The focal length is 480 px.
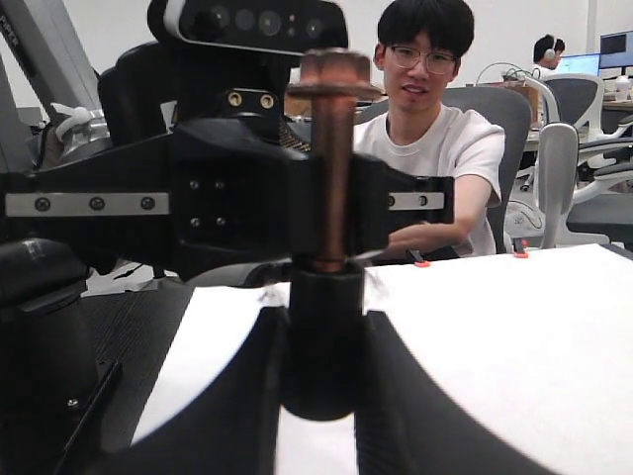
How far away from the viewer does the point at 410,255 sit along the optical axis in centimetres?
74.7

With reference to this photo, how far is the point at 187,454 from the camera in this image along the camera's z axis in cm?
6.2

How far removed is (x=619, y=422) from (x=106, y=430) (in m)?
0.401

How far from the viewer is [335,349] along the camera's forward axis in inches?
4.02

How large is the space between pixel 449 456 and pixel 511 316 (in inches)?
20.35

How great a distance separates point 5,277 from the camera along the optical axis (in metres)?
0.367

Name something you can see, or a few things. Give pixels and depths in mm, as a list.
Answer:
- matte black sleeve (321, 308): 101 mm

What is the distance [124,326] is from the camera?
0.589m

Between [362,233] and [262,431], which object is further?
[362,233]

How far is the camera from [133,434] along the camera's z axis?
39.1 centimetres

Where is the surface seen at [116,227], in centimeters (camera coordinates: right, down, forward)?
(-5.9, 0.3, 13.9)

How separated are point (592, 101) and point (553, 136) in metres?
2.083

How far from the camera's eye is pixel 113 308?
2.119ft

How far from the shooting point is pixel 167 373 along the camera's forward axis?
18.75 inches

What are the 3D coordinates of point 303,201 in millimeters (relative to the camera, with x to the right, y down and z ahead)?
(-4, -3, 99)

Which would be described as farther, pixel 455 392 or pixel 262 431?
pixel 455 392

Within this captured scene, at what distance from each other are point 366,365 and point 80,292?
399 mm

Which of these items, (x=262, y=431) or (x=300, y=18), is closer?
(x=262, y=431)
